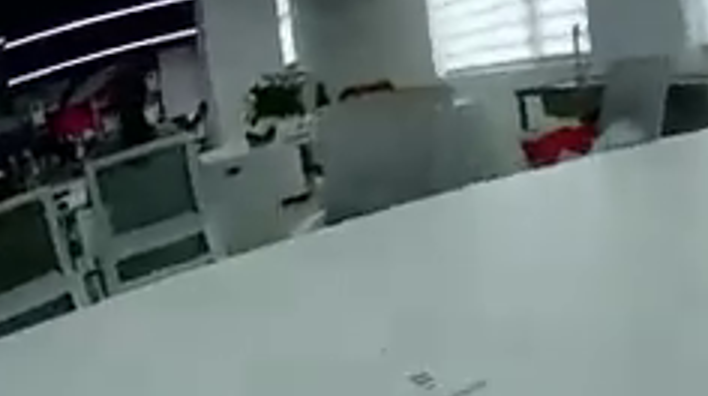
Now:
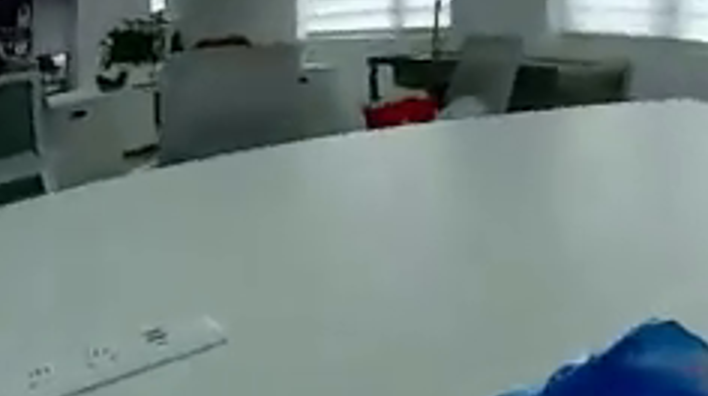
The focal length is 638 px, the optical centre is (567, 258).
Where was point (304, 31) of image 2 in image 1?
[443, 69]
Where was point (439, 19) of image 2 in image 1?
[579, 44]
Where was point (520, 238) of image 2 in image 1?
out of view
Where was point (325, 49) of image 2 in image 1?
[467, 85]
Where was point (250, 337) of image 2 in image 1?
[514, 370]
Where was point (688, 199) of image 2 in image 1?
out of view
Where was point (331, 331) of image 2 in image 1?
[588, 359]
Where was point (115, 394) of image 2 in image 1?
out of view
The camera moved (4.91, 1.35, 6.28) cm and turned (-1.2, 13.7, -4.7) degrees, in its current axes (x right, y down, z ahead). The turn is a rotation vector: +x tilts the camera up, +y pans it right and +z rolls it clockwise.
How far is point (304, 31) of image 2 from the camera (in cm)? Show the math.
Match in image 1: (443, 69)
Lens distortion: too large to triangulate
Estimated depth ≈ 421.6 cm
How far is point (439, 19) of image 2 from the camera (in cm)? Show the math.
Match in image 1: (579, 44)
Lens distortion: too large to triangulate
Estimated depth ≈ 311.5 cm
